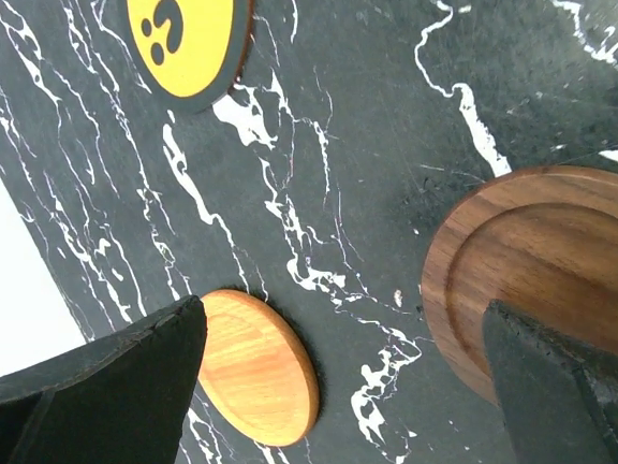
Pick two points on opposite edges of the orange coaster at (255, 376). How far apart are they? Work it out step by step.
Real size ≈ 8.7 cm
Edge pixels: (206, 297), (300, 439)
Size in the image = √((300 − 206)² + (439 − 297)²) = 170 px
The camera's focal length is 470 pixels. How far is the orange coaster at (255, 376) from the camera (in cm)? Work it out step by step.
Depth = focal length × real size ÷ size in the image = 470 × 8.7 ÷ 170 = 24.1 cm
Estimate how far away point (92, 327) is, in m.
0.34
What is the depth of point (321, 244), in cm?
19.6
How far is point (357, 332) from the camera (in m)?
0.20
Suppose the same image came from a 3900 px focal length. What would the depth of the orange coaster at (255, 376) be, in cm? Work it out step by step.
Depth = focal length × real size ÷ size in the image = 3900 × 8.7 ÷ 170 = 199.6 cm
